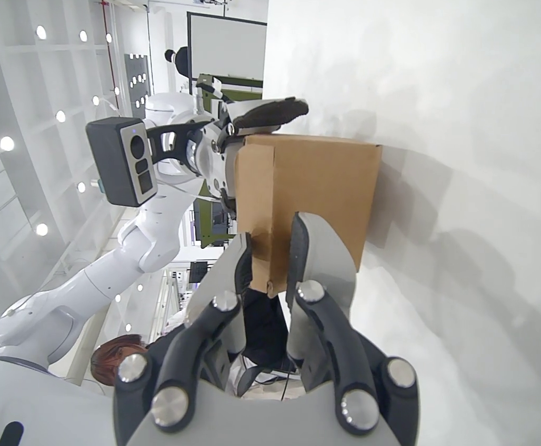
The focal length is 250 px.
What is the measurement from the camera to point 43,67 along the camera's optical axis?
13.534ft

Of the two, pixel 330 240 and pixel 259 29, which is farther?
pixel 259 29

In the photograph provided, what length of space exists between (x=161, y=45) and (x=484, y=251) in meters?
7.067

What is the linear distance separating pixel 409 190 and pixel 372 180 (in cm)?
2.2

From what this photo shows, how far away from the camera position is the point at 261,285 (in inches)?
5.80

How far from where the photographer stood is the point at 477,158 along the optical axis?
0.333ft

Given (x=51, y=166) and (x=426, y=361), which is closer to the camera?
(x=426, y=361)

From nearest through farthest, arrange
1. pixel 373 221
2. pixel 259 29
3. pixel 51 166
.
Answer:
pixel 373 221, pixel 259 29, pixel 51 166

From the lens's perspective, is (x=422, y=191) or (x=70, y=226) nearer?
(x=422, y=191)

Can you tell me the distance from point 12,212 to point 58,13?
3.646 m

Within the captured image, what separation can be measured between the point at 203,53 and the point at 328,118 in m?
1.528

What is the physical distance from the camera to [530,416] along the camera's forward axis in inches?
3.03

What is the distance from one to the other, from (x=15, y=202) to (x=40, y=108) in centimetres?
167.8

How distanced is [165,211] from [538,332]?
1.632ft

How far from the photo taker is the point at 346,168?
0.142 metres

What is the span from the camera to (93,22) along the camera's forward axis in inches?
203.61

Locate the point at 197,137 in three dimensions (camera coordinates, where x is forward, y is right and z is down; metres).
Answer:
(0.266, -0.077, -0.091)

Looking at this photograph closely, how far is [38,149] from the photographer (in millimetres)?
4221

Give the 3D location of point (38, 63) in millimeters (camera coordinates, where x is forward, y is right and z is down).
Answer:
(4023, -3925, -2707)

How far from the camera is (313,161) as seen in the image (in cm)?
13.3

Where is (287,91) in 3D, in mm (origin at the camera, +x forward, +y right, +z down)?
(377, 24, -199)

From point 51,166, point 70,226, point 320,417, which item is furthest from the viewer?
point 70,226

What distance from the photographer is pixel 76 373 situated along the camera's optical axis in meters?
3.647
